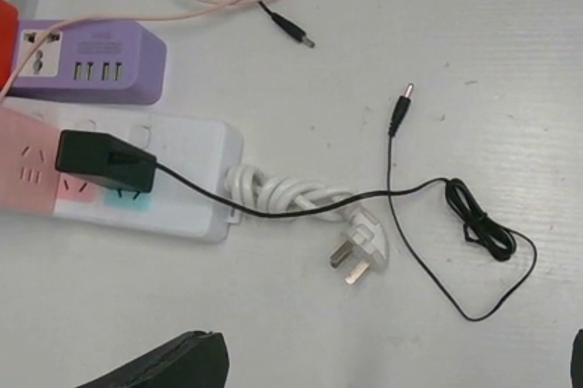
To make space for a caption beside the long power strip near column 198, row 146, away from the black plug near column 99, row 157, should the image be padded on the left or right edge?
right
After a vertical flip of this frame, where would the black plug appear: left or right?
left
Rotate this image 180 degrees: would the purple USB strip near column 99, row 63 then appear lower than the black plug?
yes
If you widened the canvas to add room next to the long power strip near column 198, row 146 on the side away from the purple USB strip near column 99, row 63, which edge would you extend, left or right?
right
